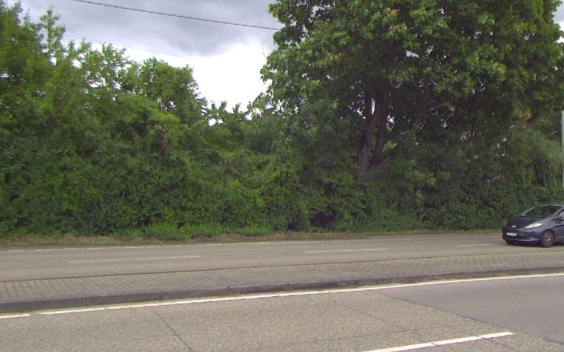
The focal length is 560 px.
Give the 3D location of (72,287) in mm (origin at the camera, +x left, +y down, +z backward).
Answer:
(2970, 1539, -8160)

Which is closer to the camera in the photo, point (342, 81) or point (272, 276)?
point (272, 276)

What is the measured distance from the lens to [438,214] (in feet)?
81.2

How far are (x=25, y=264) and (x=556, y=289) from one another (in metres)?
9.88

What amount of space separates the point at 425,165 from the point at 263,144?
24.9ft

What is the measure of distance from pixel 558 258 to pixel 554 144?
1700cm

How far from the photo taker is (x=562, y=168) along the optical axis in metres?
28.2

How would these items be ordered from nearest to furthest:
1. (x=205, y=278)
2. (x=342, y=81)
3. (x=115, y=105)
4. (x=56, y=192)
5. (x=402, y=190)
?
(x=205, y=278), (x=56, y=192), (x=115, y=105), (x=342, y=81), (x=402, y=190)

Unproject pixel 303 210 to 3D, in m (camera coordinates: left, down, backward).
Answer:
(-0.87, 1.28, -21.52)

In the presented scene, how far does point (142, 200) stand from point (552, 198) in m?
20.7

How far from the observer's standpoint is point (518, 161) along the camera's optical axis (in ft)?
85.7

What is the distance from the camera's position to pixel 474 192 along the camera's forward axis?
25587mm

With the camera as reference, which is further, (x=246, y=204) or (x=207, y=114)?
(x=207, y=114)

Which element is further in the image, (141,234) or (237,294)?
(141,234)

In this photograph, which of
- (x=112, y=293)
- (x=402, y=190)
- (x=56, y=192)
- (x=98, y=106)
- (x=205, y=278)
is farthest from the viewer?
(x=402, y=190)

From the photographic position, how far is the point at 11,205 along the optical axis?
16.2 meters

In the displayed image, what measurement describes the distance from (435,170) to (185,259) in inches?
575

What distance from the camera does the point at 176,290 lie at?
8099mm

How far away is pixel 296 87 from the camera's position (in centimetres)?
2032

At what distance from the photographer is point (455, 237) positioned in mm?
19409

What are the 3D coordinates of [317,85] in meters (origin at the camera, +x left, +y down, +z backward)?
(-1.40, -3.35, -21.59)

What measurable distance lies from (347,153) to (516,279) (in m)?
15.4

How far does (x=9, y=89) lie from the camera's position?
648 inches
